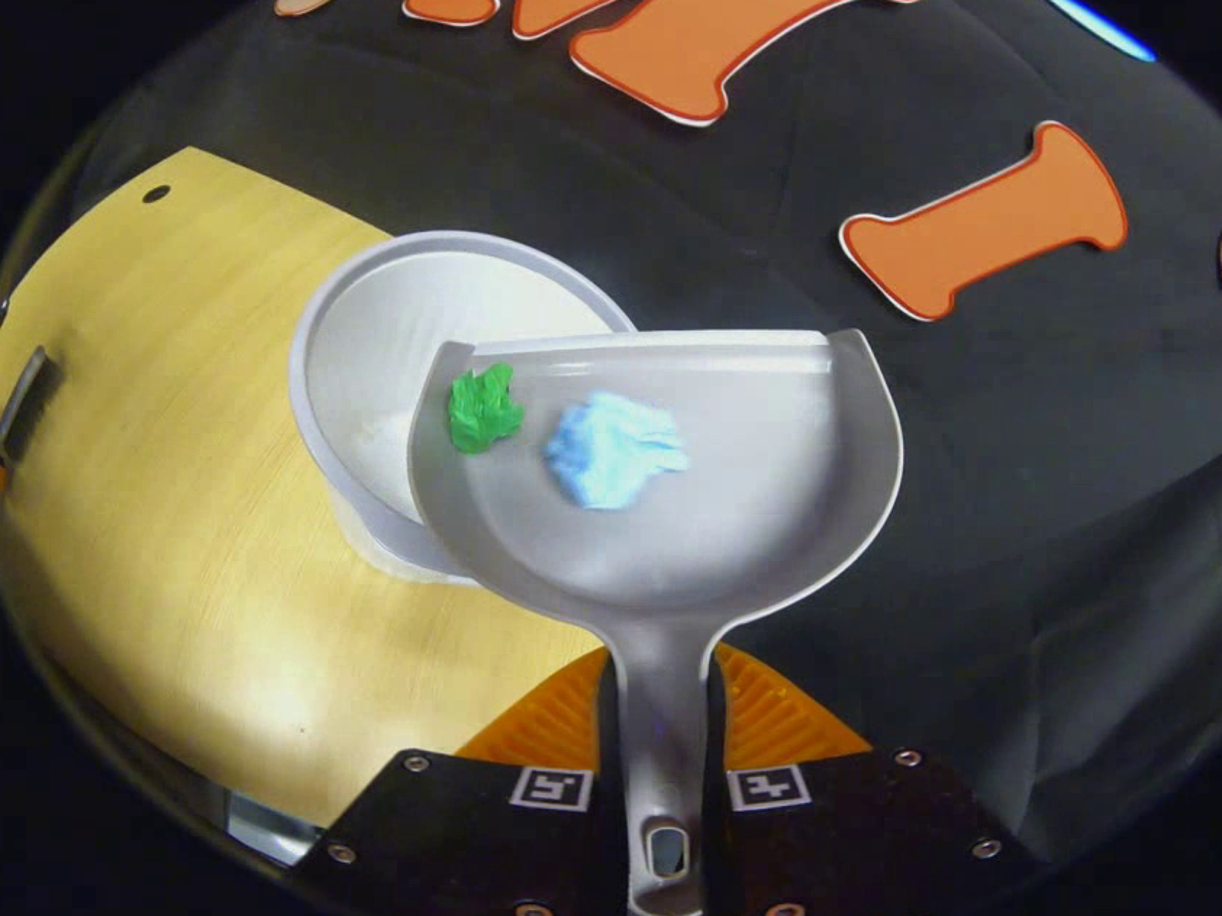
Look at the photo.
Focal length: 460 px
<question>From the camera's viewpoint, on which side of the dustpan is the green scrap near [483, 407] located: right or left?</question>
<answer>Left</answer>
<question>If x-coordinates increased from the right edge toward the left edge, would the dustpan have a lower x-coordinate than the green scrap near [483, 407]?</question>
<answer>Yes</answer>
